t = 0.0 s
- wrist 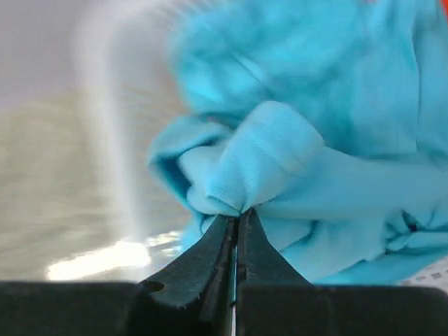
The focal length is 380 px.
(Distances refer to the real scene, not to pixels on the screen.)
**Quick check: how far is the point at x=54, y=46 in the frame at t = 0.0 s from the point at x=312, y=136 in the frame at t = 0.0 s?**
I get 0.322 m.

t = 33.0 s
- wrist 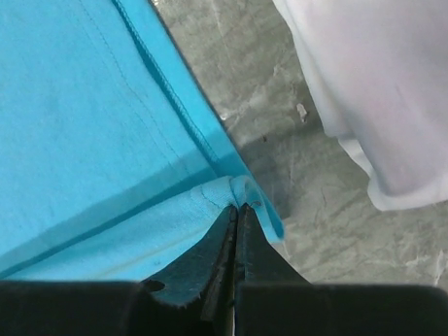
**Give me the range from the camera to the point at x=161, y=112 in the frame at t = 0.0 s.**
Its depth is about 0.377 m.

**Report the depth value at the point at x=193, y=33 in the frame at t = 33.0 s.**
Roughly 0.157 m from the viewpoint.

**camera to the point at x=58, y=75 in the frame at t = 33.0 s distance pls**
That's 0.175 m.

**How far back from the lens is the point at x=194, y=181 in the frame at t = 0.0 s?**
I'd estimate 0.168 m.

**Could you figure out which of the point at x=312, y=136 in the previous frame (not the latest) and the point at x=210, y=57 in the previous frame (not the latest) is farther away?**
The point at x=210, y=57 in the previous frame (not the latest).

